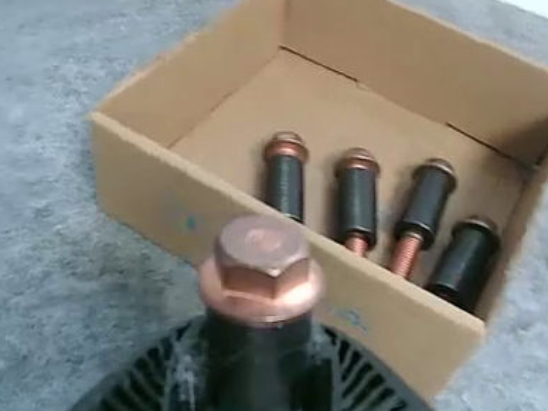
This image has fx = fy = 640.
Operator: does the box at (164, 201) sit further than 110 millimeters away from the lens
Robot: yes
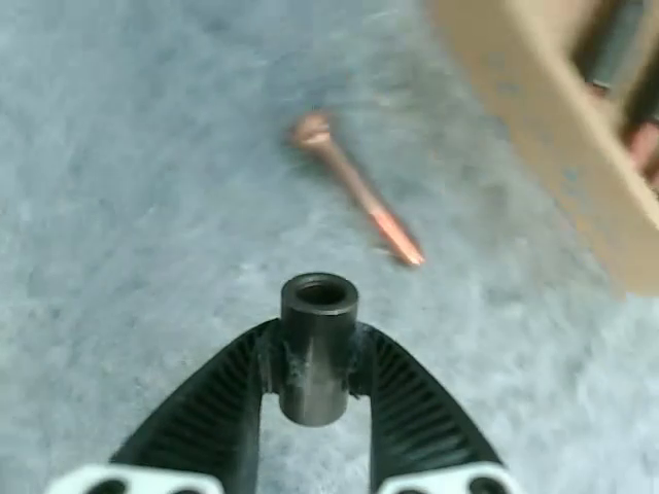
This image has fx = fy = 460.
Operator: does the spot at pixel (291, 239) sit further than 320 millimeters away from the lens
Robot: no
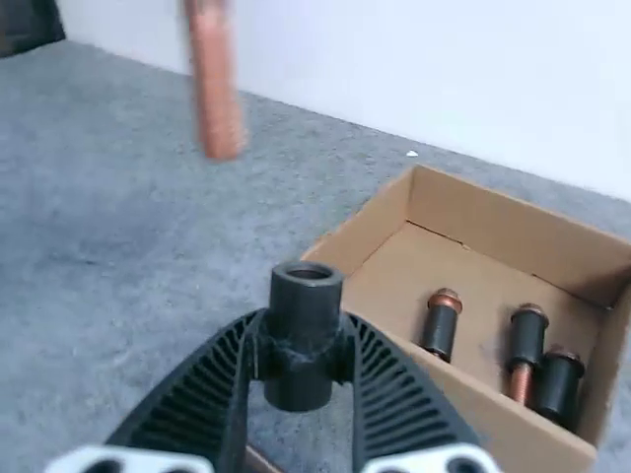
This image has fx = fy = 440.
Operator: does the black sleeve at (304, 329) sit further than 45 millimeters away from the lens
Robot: yes
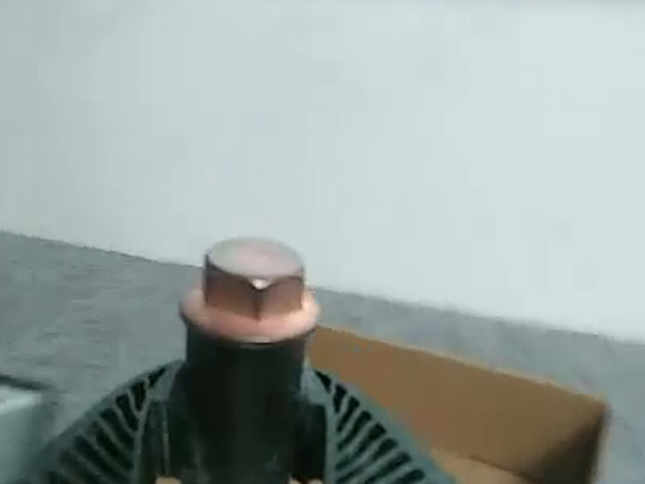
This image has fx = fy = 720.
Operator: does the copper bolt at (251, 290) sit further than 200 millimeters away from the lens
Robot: no
